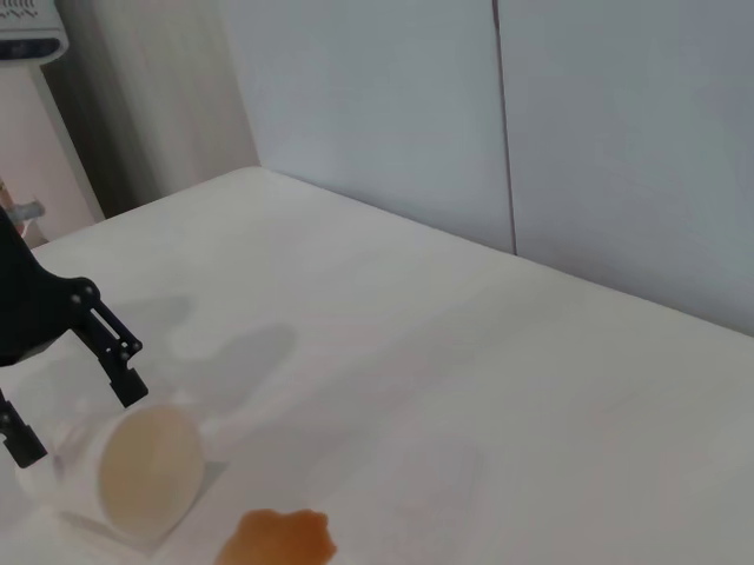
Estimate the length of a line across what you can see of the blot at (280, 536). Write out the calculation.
Physical size ≈ 5.4 cm
Opposite edges: (230, 536), (330, 536)
Size in the image = 330 − 230 = 100 px
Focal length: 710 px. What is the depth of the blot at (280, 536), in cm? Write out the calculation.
Depth = focal length × physical size / size in the image = 710 × 5.4 / 100 = 38.3 cm
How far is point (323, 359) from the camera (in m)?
0.509
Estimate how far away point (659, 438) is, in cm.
39.3
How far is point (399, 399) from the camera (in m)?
0.457
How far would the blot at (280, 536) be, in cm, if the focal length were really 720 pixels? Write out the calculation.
Depth = focal length × physical size / size in the image = 720 × 5.4 / 100 = 38.9 cm
